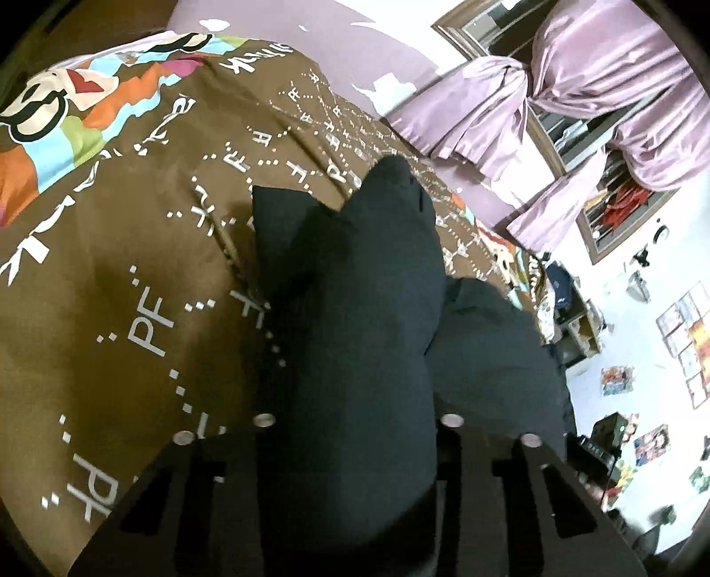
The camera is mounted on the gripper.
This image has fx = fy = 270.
Query: how far between the spot at pixel (x=563, y=266) and the spot at pixel (x=131, y=251)
Use m. Roughly is fine. Just the number.
Result: 1.84
Query: Does the camera see the spot at pixel (x=557, y=240) at a greater distance than the spot at pixel (x=163, y=148)?
Result: yep
Query: For this image, determine the depth of the spot at pixel (x=407, y=332). Use m. Roughly is fine. Just the number.
Result: 0.11
Query: The spot at pixel (x=190, y=401) or the spot at pixel (x=170, y=120): which one is nearer the camera?
Result: spot at pixel (x=190, y=401)
Query: depth check: the spot at pixel (x=131, y=251) vs the spot at pixel (x=563, y=266), which is farther
Result: spot at pixel (x=563, y=266)
